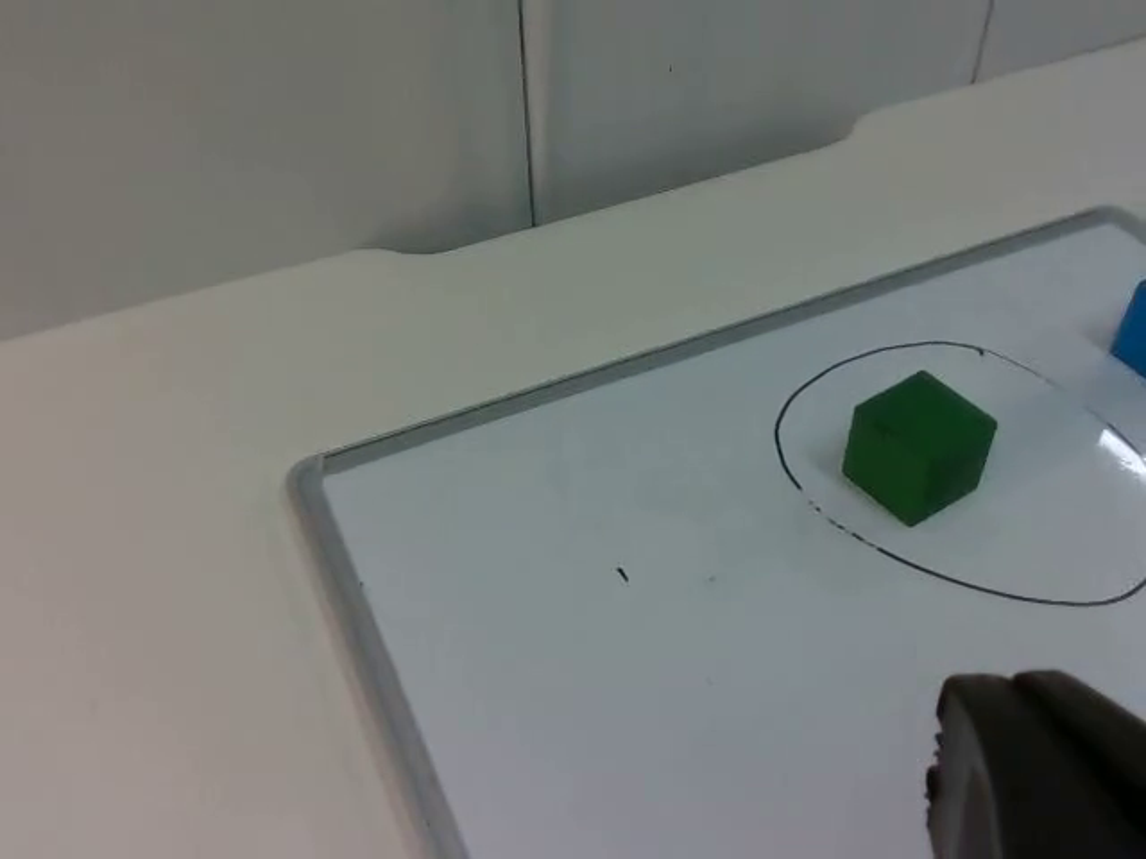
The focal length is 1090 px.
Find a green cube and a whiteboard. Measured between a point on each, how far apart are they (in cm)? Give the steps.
Green cube: at (921, 439), depth ≈ 53.7 cm
Whiteboard: at (647, 639), depth ≈ 51.7 cm
Offset across the image ≈ 16.5 cm
Depth offset = 53.7 - 51.7 = 2.0 cm
Straight-line distance = √(offset across the image² + depth offset²) = √(16.5² + 2.0²) = 16.6 cm
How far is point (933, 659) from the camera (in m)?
0.505
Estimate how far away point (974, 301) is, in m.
0.700
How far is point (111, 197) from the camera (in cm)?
67.8
